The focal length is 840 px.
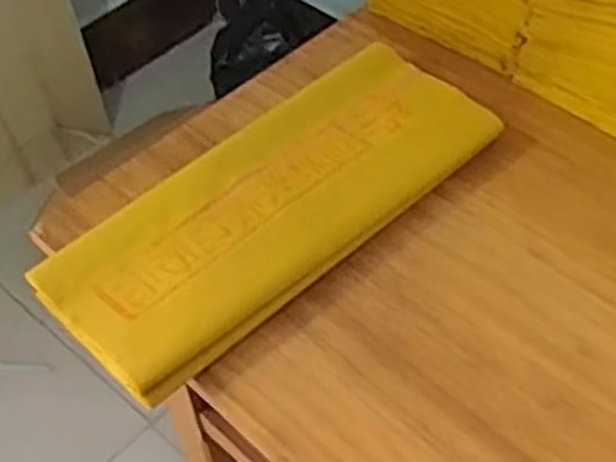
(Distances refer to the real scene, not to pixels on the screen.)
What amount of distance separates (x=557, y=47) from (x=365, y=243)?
206 millimetres

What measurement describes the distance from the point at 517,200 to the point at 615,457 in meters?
0.193

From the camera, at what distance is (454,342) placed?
505 mm

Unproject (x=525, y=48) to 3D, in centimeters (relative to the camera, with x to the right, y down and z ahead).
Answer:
(16.1, -13.4, 63.2)

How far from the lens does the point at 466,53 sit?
2.206 feet

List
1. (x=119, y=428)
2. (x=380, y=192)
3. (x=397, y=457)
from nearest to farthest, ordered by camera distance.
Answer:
(x=397, y=457) < (x=380, y=192) < (x=119, y=428)

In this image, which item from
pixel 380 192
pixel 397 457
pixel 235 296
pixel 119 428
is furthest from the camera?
pixel 119 428

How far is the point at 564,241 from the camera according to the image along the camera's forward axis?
0.555 metres

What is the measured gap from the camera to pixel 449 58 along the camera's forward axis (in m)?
0.684

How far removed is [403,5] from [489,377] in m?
0.336

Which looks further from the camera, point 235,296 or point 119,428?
point 119,428

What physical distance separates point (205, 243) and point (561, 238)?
0.763 ft

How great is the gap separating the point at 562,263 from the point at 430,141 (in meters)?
0.127

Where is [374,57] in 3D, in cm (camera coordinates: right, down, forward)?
(5.1, -13.1, 65.0)

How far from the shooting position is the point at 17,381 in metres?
1.055

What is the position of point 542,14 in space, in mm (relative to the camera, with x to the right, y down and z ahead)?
(166, -152, 605)

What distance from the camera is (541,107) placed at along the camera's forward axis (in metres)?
0.642

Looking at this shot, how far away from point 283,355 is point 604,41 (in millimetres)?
307

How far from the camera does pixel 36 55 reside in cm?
119.2

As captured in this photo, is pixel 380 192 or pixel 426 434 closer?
pixel 426 434

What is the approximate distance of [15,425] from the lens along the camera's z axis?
1.085 meters

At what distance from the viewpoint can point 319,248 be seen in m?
0.544
